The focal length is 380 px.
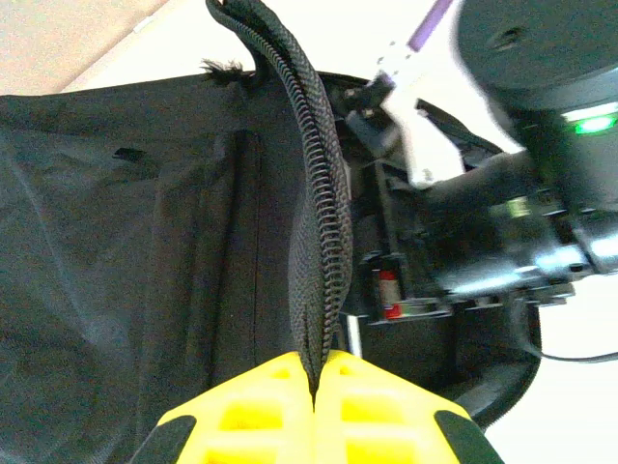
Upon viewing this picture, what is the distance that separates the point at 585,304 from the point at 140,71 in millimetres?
477

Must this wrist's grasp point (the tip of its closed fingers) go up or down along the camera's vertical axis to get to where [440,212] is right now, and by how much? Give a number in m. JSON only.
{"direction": "up", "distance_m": 0.043}

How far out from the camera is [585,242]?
12.8 centimetres

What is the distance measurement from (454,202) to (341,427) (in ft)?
0.398

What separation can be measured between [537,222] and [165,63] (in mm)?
403

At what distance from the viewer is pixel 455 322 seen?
27.0 centimetres

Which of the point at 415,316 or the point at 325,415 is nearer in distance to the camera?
the point at 325,415

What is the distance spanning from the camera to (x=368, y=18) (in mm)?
389

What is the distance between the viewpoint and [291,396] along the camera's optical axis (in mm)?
70

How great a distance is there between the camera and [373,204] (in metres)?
0.165

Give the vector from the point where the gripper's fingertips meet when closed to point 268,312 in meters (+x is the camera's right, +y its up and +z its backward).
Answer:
(-0.031, -0.025, -0.186)

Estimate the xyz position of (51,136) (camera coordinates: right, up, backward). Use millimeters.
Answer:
(-221, 81, -322)

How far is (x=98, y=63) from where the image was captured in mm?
424

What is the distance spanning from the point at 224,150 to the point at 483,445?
29.0cm

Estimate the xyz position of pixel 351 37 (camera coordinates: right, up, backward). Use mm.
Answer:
(43, 198, -386)

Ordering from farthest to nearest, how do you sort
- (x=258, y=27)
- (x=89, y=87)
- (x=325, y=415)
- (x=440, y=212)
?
1. (x=89, y=87)
2. (x=440, y=212)
3. (x=258, y=27)
4. (x=325, y=415)

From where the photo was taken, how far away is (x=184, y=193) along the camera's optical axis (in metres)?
0.296

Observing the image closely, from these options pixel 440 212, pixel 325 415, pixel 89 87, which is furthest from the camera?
pixel 89 87

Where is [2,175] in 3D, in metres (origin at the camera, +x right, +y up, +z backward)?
(-0.260, 0.047, -0.318)

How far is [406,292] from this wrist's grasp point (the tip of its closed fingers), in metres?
0.073

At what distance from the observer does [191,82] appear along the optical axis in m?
0.334

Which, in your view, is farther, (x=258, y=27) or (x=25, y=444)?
(x=25, y=444)

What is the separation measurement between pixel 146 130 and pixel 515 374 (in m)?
0.336

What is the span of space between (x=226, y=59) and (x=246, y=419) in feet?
1.307

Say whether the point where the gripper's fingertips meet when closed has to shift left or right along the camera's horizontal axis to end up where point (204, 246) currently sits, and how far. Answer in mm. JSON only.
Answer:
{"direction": "left", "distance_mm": 81}

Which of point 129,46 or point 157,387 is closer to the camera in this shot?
point 157,387

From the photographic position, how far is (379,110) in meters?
0.197
